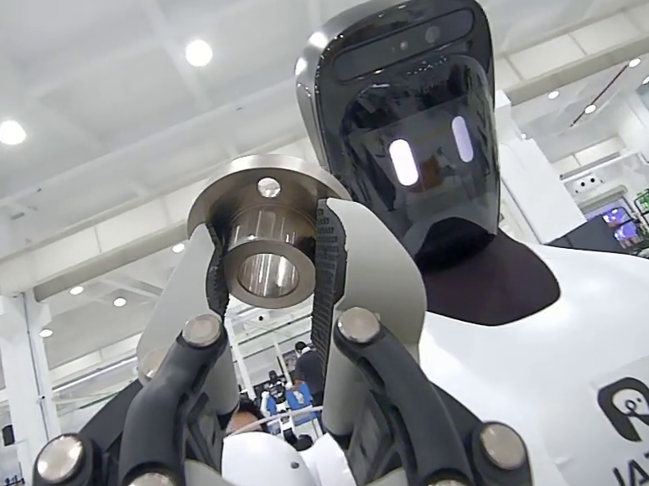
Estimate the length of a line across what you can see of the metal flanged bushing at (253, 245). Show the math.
Physical size ≈ 4.9 cm
Edges: (234, 297), (286, 156)
Size in the image = √((286 − 234)² + (297 − 156)²) = 150 px
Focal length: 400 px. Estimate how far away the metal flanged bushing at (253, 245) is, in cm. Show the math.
Distance from the camera = focal length × physical size / size in the image = 400 × 4.9 / 150 = 13.1 cm
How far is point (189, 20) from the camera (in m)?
3.473
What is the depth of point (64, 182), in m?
4.546
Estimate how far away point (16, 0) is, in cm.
293.4
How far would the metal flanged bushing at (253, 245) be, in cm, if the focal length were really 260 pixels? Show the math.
Distance from the camera = focal length × physical size / size in the image = 260 × 4.9 / 150 = 8.5 cm
